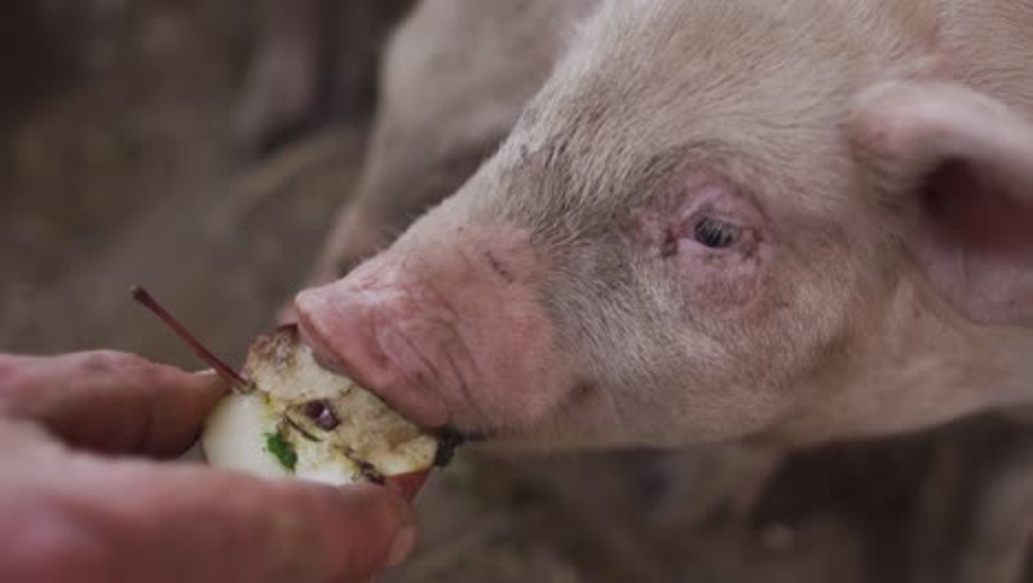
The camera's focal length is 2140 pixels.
* **the thin stick breadth:** 0.2 centimetres
* **which bigger the food item located at x=310, y=420 or the thin stick:** The food item
* **distance camera to the food item located at x=310, y=420:** 56.9 centimetres
